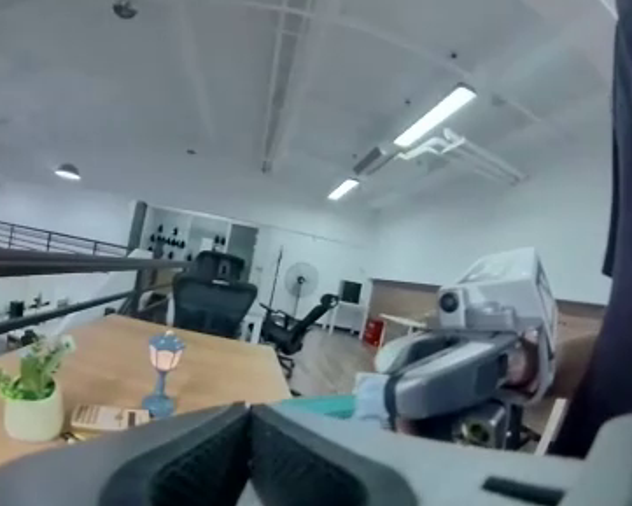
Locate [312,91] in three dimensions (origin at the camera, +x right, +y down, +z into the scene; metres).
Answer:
(0.028, -2.093, 3.216)

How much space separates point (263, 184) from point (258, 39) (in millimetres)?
3368

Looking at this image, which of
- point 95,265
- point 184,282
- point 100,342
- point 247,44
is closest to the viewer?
point 100,342

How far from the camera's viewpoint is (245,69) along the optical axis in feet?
9.280

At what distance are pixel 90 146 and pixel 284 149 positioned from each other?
13.868 ft

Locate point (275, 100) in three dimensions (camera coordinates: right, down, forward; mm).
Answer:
(-471, -2091, 3343)

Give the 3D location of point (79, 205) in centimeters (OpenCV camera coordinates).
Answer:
(-479.5, -110.7, 405.5)

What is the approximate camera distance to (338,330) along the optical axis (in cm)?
603.8

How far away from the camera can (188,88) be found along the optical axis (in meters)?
3.109

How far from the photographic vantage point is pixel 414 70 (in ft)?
8.611

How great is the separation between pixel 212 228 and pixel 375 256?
3.780 metres

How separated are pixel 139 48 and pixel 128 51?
0.535ft

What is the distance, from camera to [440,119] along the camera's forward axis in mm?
2585

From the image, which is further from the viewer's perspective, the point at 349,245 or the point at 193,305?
the point at 349,245

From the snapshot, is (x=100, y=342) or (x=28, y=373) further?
(x=100, y=342)

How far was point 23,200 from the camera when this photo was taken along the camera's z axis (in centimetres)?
345.4

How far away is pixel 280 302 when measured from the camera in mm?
5594

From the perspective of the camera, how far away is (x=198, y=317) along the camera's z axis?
144.2 centimetres

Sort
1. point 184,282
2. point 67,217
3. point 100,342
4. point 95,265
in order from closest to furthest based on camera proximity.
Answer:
point 100,342, point 95,265, point 184,282, point 67,217

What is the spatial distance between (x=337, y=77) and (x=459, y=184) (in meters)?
2.701

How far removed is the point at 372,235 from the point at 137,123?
5.441 m

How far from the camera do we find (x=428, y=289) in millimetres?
4762

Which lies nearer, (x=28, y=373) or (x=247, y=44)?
(x=28, y=373)
